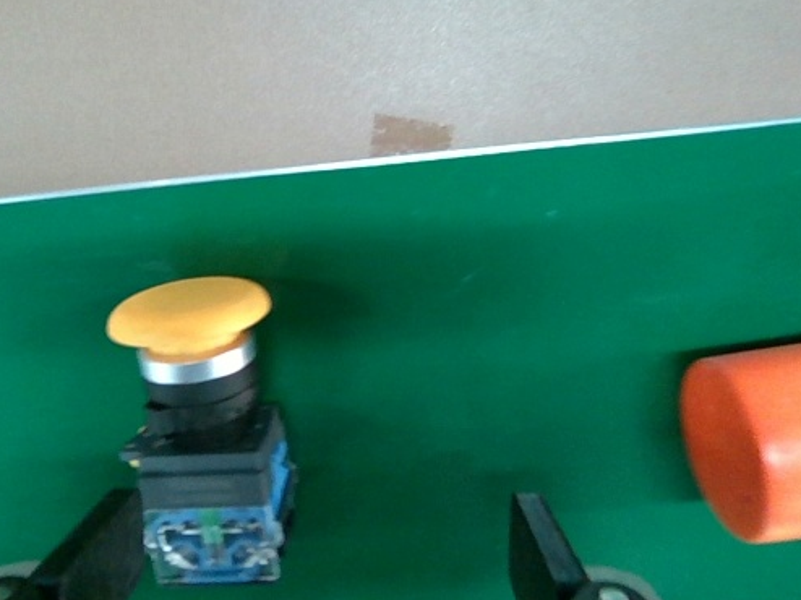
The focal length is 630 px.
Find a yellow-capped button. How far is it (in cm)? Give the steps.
Location: (184, 320)
Opposite edges: (109, 319), (261, 319)
Size in the image = 261 - 109 = 152 px
Real size ≈ 3.8 cm
Depth = focal length · real size / size in the image = 630 · 3.8 / 152 = 15.8 cm
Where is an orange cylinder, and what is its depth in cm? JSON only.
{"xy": [785, 424], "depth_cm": 14.6}
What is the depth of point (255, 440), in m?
0.151
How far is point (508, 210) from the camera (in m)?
0.166
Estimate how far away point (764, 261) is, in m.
0.167
